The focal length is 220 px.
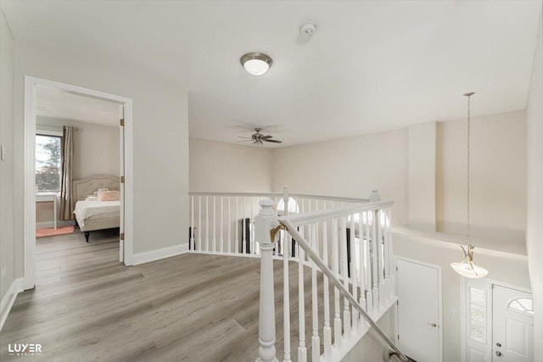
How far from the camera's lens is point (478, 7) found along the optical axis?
1745 mm

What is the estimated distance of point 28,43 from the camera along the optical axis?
84.6 inches

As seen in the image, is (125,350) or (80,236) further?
(80,236)

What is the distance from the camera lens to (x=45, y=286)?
7.43 feet

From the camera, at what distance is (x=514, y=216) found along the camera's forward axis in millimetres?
4102

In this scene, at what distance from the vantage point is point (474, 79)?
288 centimetres

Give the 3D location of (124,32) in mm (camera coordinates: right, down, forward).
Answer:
(-1372, -1384, 2012)

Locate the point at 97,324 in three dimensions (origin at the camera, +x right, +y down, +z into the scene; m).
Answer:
(-1.36, 1.12, 1.68)

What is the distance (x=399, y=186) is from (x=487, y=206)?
167 centimetres

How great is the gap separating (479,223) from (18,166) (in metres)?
7.25

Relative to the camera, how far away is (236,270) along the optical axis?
2.75m

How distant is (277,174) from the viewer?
29.1 ft

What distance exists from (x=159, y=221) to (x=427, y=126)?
228 inches

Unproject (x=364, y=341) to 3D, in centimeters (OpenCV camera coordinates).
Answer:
(81, 139, 188)

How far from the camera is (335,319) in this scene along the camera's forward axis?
163cm

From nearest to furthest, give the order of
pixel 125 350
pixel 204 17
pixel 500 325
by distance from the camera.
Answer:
pixel 125 350, pixel 204 17, pixel 500 325

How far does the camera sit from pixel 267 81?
3.02m

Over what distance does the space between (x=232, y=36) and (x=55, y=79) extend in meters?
1.96

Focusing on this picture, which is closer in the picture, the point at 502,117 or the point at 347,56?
the point at 347,56

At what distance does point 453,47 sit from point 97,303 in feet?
14.0

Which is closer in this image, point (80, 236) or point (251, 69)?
point (251, 69)

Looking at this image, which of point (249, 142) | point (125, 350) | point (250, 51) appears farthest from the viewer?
point (249, 142)

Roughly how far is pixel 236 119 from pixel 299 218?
4.00m
